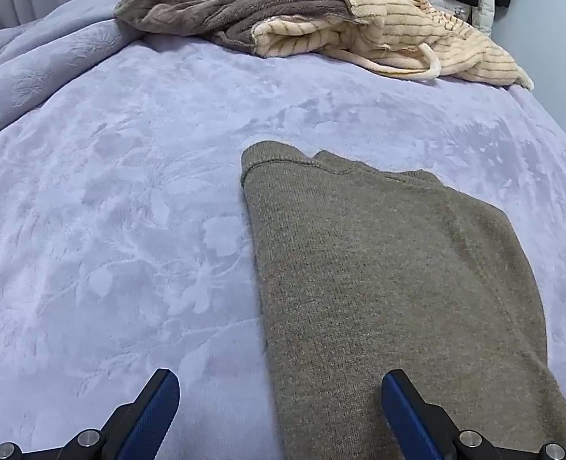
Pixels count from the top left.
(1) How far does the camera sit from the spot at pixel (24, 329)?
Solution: Roughly 16.2 cm
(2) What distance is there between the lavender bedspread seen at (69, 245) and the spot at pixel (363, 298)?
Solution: Roughly 21.1 cm
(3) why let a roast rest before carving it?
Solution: Resting lets the juices redistribute so less runs out when you cut it.
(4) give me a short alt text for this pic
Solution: Gripper over a folded garment on a bed.
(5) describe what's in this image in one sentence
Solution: A folded olive-brown knit garment lies on a pale lavender bedspread, with bunched brown and cream striped fabric behind it and two dark gripper fingers at the bottom edge.
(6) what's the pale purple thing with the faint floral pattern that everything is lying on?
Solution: a bedspread or blanket
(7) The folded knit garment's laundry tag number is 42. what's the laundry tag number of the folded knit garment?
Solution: Its laundry tag number is 42.
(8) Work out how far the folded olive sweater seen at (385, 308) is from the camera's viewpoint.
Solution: Roughly 15.2 cm
